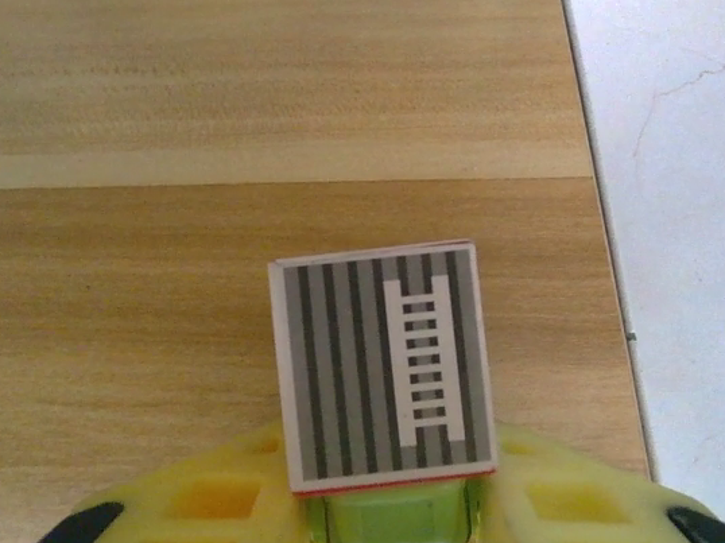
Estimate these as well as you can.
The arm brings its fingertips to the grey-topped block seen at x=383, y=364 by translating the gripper zero centimetres left, three centimetres up and two centimetres back.
